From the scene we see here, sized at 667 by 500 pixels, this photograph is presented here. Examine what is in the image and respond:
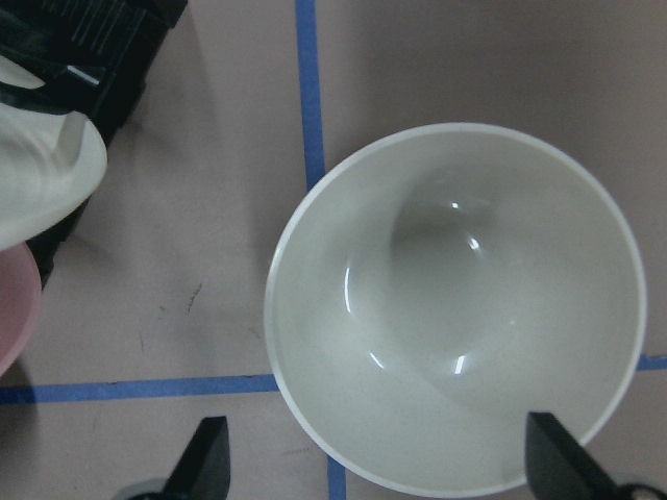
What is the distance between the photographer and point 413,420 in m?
0.26

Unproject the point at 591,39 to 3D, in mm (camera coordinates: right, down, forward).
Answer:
(130, -110, 254)

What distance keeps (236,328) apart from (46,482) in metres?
0.15

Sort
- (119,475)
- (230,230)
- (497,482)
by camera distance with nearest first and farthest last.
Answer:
(497,482)
(230,230)
(119,475)

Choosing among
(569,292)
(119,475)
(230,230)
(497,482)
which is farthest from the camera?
(119,475)

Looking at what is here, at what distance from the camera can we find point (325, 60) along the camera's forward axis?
0.835 ft

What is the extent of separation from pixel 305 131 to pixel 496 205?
10.9 centimetres

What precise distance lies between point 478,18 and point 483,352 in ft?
0.59

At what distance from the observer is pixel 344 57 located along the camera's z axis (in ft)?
0.83

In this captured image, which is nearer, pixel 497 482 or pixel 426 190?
pixel 497 482

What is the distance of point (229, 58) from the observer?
10.01 inches

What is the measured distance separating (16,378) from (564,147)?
33.8 centimetres

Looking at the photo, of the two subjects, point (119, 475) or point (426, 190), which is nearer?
point (426, 190)

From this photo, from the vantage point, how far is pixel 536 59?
25.6cm

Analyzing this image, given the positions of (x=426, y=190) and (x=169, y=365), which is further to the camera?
(x=169, y=365)

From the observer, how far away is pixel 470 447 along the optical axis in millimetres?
240

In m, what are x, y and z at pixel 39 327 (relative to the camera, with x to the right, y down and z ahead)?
(-0.174, 0.045, 0.279)

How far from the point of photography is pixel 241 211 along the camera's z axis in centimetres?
26.8

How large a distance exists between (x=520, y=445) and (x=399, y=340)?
8.2cm

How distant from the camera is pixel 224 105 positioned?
0.26 metres

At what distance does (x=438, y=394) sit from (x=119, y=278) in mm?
190

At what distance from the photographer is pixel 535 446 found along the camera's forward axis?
0.13 metres

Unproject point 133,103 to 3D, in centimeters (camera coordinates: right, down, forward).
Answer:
(-11.0, -7.6, 25.6)
